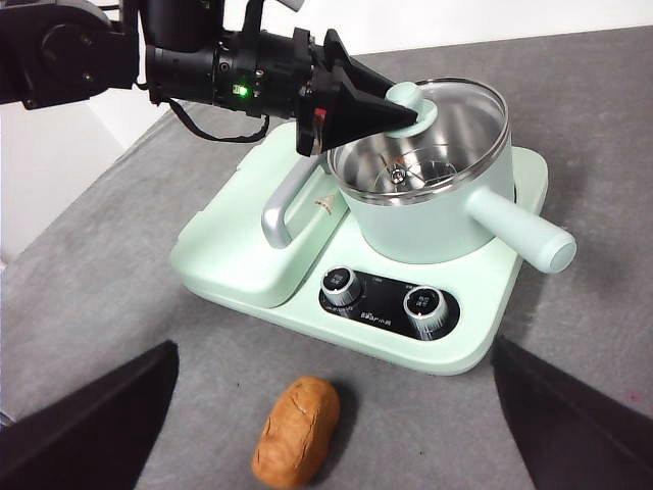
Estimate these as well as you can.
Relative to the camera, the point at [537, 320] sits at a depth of 41cm.
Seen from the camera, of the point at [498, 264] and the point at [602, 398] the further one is the point at [498, 264].
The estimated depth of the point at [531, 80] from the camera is 63cm.
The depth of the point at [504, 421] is 36cm.
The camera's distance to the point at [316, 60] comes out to 34cm.
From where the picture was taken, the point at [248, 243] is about 47cm away.
